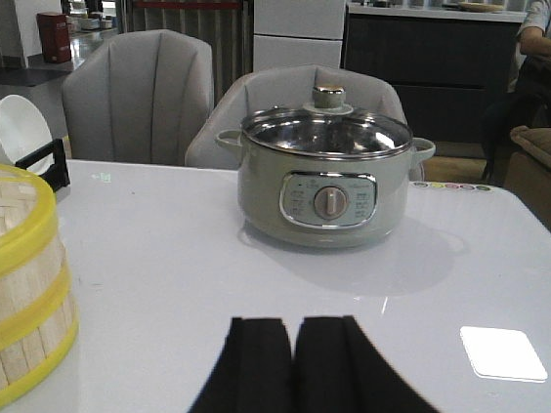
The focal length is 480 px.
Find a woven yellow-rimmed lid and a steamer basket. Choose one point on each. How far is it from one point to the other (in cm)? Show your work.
Woven yellow-rimmed lid: at (19, 222), depth ≈ 39.0 cm
Steamer basket: at (27, 307), depth ≈ 39.5 cm
Difference in the image plane ≈ 6.9 cm
Depth difference = 39.5 - 39.0 = 0.5 cm
Total distance = sqrt(difference in the image plane^2 + depth difference^2) = sqrt(6.9^2 + 0.5^2) = 6.9 cm
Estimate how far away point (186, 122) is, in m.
1.410
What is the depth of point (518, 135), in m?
1.626
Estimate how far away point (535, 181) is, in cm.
150.5
